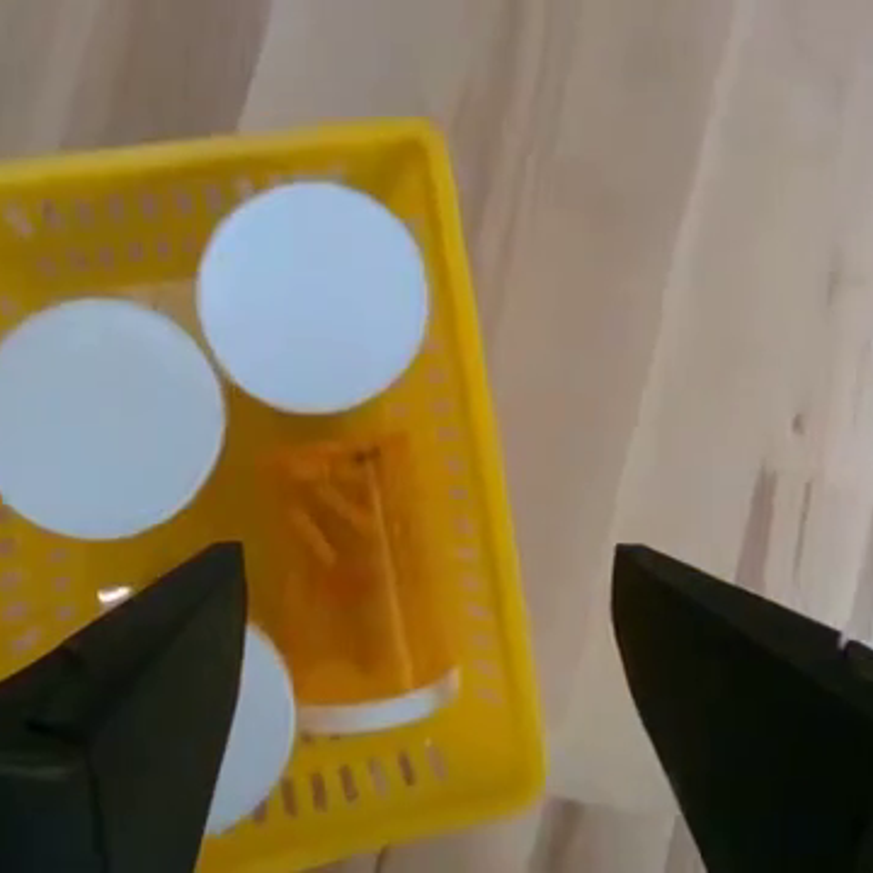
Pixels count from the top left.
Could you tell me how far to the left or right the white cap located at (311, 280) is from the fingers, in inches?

0.8 in left

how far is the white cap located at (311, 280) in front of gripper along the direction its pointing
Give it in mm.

approximately 57 mm

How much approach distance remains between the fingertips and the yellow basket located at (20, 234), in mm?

approximately 72 mm

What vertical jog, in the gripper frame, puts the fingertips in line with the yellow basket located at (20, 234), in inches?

1.5 in up

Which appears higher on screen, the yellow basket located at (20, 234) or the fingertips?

the yellow basket located at (20, 234)

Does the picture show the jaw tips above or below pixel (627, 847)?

above

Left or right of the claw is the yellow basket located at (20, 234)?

left

